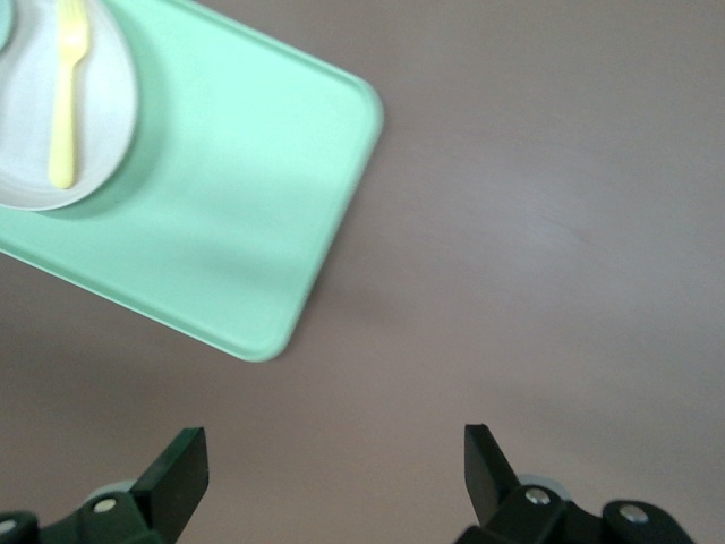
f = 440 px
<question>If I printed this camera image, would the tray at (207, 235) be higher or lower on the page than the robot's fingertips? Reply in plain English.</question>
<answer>In the camera image, the tray at (207, 235) appears higher than the robot's fingertips.</answer>
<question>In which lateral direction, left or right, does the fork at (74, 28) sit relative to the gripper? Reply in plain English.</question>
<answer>Left for the fork at (74, 28).</answer>
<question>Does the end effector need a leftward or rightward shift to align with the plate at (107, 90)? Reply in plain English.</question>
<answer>Left, as far as I can tell.</answer>
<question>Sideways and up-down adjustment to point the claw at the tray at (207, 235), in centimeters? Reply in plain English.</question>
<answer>Correction is 12.7 centimeters left and 6.7 centimeters up.</answer>
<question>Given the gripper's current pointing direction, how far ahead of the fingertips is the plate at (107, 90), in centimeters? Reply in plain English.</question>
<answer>Close to 22.7 centimeters.</answer>
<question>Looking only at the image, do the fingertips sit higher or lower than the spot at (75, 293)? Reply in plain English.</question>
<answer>In the image, the fingertips appear lower than the spot at (75, 293).</answer>
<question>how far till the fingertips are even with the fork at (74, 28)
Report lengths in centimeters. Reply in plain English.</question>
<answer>22.1 centimeters.</answer>
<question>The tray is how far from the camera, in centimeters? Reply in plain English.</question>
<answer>It's 38.8 centimeters away.</answer>
